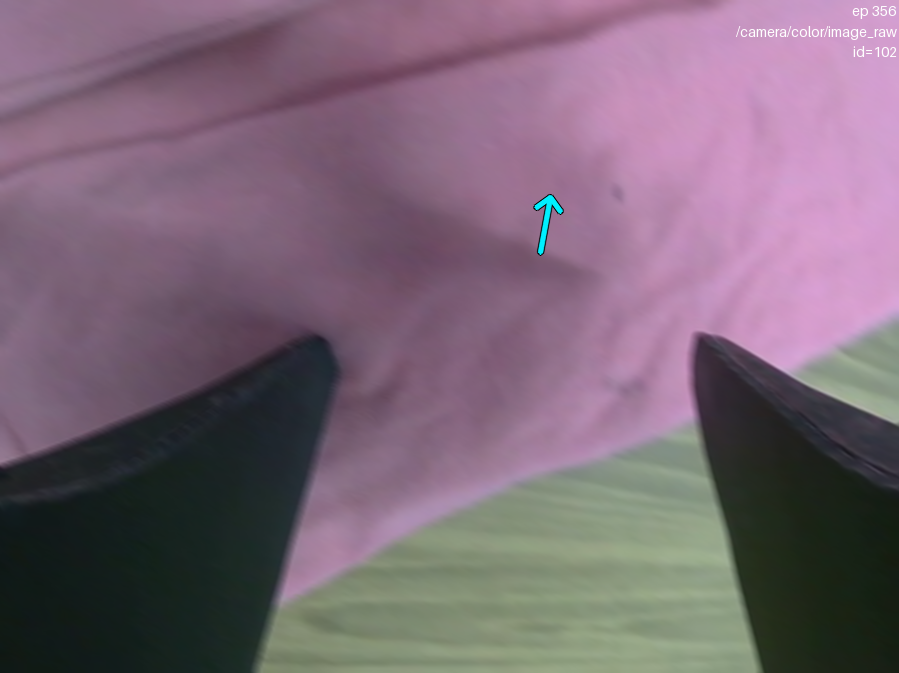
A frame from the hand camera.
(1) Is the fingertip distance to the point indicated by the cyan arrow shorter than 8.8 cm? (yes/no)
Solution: yes
